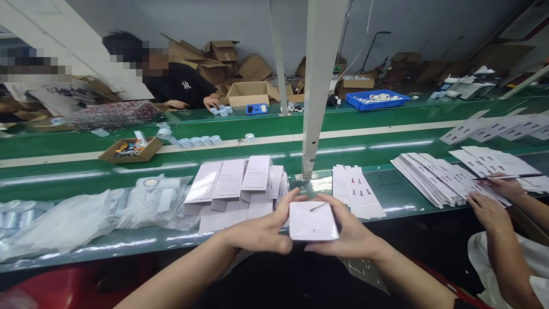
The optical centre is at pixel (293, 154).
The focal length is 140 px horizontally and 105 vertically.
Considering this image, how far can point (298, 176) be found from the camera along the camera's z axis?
0.653 m

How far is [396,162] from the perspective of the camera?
70.6cm

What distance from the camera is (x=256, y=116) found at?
1.088 metres

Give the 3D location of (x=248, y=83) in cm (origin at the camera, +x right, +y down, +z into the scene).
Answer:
(-51.7, -108.8, 157.7)

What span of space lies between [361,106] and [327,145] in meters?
0.653

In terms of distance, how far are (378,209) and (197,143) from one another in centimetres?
105.4

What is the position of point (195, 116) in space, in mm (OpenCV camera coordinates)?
(-1036, -531, 1440)

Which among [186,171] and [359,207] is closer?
[359,207]

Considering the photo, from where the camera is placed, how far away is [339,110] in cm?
117.6

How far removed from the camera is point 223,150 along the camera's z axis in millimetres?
838

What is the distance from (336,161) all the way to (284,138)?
38.3cm

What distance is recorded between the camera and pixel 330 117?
1.237 meters

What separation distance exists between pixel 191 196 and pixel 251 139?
54.9cm

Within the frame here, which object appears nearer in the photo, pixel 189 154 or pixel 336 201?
pixel 336 201

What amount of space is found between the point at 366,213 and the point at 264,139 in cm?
72.4

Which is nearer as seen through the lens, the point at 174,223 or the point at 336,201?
the point at 336,201

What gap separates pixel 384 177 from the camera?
0.659m

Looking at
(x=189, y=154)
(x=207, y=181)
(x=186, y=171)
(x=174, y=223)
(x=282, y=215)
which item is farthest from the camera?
(x=189, y=154)

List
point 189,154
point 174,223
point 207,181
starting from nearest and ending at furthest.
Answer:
point 207,181
point 174,223
point 189,154

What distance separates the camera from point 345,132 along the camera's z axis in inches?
33.92

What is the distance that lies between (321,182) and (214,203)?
1.425 feet

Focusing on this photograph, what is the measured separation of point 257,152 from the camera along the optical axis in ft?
2.620

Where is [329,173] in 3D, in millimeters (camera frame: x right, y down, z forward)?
(179, 122, 664)
